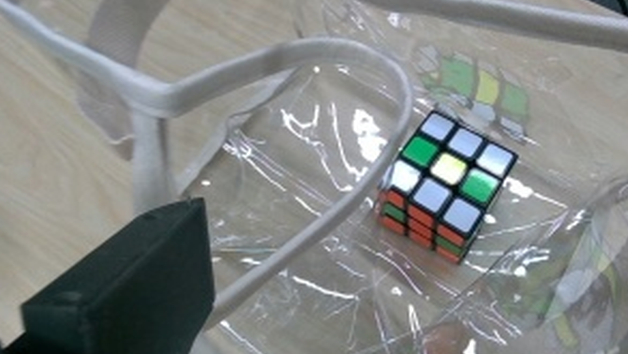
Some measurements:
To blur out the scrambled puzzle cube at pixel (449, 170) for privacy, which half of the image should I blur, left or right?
Right.
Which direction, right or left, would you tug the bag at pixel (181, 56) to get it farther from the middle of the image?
Left.
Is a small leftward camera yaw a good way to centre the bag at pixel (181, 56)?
Yes.
